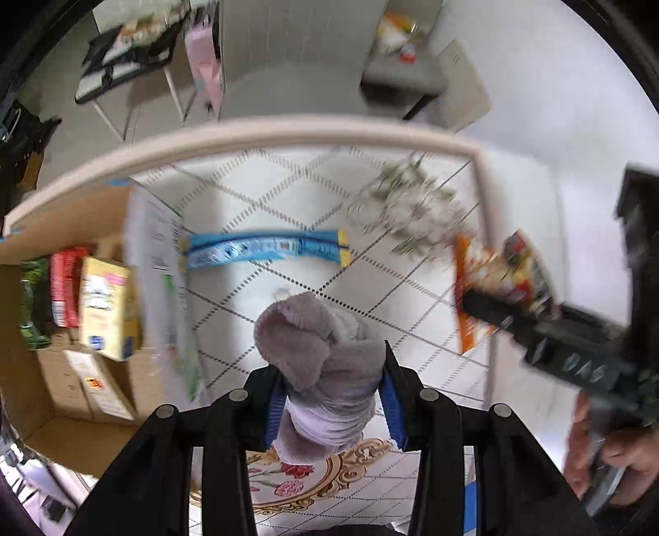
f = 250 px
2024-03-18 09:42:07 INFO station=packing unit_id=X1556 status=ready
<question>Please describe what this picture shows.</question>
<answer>A black gripper holds a bundled grey cloth item above a table with a patterned white covering, on which there are an open cardboard box of packaged goods and a blue packet, while a second black gripper at the right holds an orange packet.</answer>
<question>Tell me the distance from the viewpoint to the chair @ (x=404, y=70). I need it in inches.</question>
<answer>23.8 inches.</answer>
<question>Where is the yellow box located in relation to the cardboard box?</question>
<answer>The yellow box is inside the open cardboard box.</answer>
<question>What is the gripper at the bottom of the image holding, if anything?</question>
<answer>A bundled grey cloth item</answer>
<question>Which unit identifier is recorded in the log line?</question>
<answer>X1556</answer>
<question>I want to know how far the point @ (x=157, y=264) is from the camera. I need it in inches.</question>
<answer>6.3 inches.</answer>
